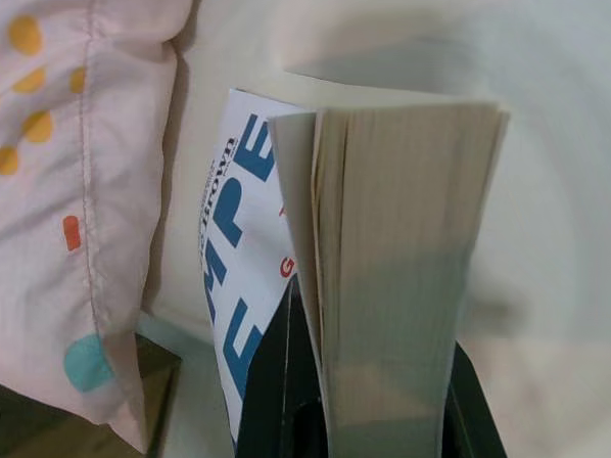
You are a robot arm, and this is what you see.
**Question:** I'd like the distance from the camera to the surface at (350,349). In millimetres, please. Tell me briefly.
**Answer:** Around 63 millimeters.

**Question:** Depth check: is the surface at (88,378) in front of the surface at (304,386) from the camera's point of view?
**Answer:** no

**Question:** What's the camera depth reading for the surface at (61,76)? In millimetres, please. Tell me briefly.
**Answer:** Around 206 millimeters.

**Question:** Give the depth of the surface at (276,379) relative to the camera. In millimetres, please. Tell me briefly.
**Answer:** 71 millimeters.

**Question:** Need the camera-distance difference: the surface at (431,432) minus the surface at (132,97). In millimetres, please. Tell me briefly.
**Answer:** Roughly -174 millimeters.

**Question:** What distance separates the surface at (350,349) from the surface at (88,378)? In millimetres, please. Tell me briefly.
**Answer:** Somewhere around 263 millimeters.

